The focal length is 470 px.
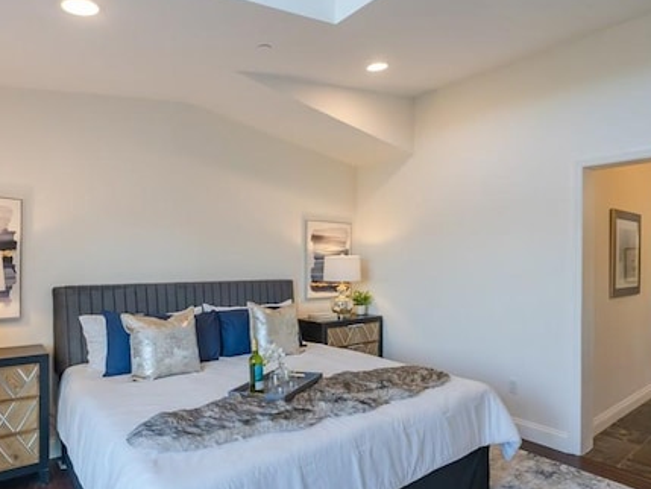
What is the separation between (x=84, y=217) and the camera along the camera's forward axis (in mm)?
3649

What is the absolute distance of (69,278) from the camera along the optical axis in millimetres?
3565

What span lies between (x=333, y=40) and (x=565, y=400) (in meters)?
3.11

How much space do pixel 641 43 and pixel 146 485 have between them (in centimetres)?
387

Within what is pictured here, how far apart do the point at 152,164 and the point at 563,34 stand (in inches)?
130

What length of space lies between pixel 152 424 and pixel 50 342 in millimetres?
1898

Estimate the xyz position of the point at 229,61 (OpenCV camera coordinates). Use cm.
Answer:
(-66, -125, 332)

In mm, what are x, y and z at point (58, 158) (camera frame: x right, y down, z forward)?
(-1991, -632, 3567)

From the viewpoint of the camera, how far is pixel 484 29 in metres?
3.21

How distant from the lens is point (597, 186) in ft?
12.7

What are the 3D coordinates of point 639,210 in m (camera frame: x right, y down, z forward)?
(3.08, -0.33, 4.63)

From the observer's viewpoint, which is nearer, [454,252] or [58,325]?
[58,325]

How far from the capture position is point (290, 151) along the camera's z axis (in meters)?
4.91

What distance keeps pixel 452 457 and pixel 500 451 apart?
1.31 m

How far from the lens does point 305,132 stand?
15.0 ft

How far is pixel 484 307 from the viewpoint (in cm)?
411

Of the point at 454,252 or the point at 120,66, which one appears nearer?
the point at 120,66

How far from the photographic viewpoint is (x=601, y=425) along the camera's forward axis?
158 inches

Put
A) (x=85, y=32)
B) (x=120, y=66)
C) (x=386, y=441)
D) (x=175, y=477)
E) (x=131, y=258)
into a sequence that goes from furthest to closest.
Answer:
(x=131, y=258) > (x=120, y=66) > (x=85, y=32) > (x=386, y=441) > (x=175, y=477)

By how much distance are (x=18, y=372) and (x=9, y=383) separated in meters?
0.08

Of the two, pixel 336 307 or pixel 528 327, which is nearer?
pixel 528 327

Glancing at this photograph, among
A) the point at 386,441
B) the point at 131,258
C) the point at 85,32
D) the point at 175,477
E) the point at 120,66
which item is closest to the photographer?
the point at 175,477

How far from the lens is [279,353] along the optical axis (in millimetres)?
2656
